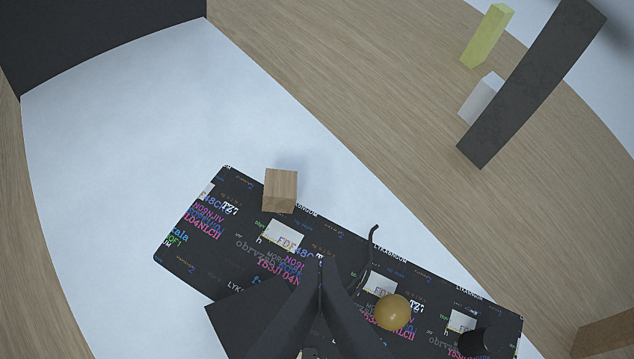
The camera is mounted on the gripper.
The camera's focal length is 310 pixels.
[request] What's the camera's distance to the box located at [247, 315]?
[reply] 372 millimetres
[request] Of the key located at [308, 353] and the block located at [279, 191], which lies nearer to the camera?
[reply] The key
[request] i need the depth for the bolt located at [471, 311]
[reply] 465 millimetres
